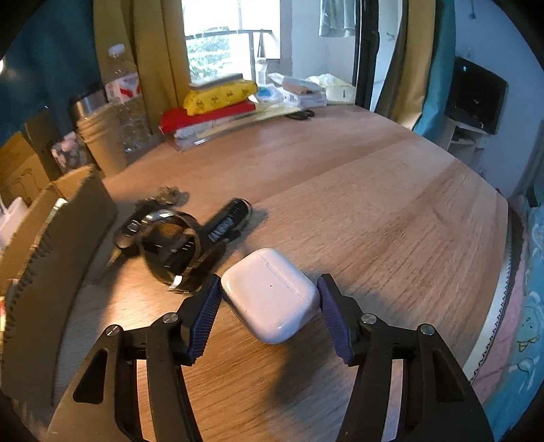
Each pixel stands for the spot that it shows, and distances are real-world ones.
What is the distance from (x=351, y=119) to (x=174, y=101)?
37.5 centimetres

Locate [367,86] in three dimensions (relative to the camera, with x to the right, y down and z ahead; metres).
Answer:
(0.465, -0.642, 0.760)

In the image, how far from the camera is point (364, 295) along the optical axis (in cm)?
13.6

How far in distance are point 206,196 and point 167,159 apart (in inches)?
5.23

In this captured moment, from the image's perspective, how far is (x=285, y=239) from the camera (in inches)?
6.91

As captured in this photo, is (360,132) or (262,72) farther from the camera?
(262,72)

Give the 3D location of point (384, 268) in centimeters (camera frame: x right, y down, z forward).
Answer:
(9.2, 3.7, 14.9)

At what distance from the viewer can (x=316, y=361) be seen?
0.11m

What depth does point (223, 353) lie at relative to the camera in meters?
0.12

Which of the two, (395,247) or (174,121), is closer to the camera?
(395,247)

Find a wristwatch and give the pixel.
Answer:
(170,248)

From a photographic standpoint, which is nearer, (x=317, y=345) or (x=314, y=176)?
(x=317, y=345)

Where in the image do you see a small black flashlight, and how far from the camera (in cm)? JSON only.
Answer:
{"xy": [227, 224], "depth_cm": 16.8}

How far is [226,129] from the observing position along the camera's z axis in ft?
1.10

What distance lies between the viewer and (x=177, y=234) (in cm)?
16.8

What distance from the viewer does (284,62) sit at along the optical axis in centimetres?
170.0

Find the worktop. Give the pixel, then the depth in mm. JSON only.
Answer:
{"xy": [374, 190], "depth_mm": 213}

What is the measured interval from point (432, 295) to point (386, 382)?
130mm

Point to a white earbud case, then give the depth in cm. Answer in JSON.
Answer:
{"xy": [270, 294], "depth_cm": 10.3}

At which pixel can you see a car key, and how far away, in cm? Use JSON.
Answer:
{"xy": [136, 218], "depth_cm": 18.0}

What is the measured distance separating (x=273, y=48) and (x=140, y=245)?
2.31 metres

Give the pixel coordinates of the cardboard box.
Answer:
(51, 238)

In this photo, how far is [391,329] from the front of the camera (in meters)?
0.07
